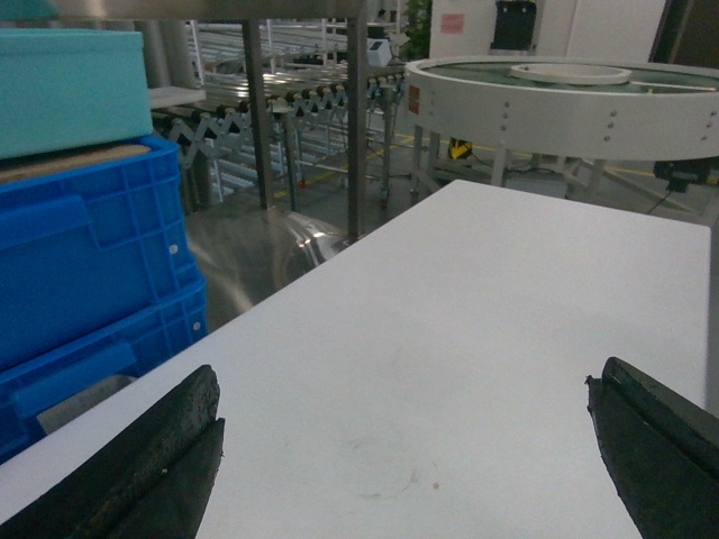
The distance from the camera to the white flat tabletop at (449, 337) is 0.53 m.
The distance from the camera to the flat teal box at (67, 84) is 0.43 m.
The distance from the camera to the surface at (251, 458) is 0.38 m.
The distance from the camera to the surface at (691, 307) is 0.58 m.
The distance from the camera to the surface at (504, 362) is 0.49 m.
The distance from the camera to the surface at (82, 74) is 0.44 m.
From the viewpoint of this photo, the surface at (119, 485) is 0.07 m away.
